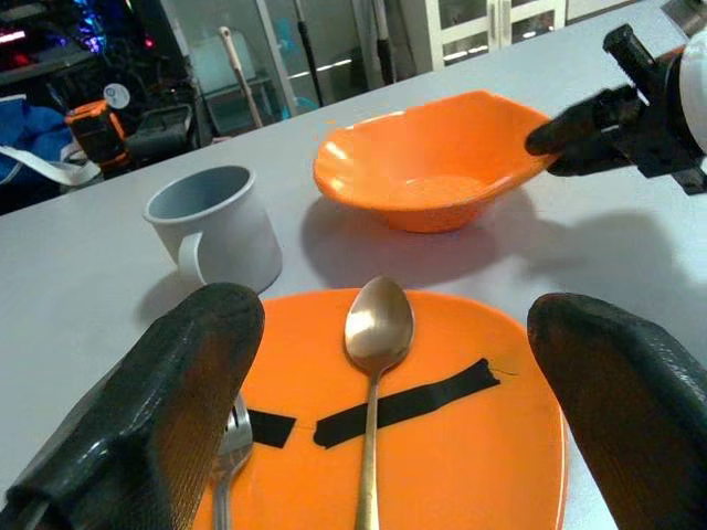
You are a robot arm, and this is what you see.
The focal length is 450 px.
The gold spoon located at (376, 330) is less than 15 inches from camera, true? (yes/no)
yes

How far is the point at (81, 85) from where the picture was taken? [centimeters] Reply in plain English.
Looking through the camera, the point at (81, 85) is about 88.1 centimeters away.

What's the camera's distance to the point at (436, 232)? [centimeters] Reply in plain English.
The point at (436, 232) has a depth from the camera of 35.7 centimeters.

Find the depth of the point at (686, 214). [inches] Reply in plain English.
Along the camera's viewing axis, the point at (686, 214) is 12.2 inches out.

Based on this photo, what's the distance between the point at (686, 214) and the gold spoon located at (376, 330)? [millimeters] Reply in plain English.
A straight line from the point at (686, 214) to the gold spoon located at (376, 330) would be 234 millimeters long.

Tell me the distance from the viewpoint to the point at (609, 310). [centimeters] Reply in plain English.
Relative to the camera, the point at (609, 310) sits at a depth of 8.1 centimeters.

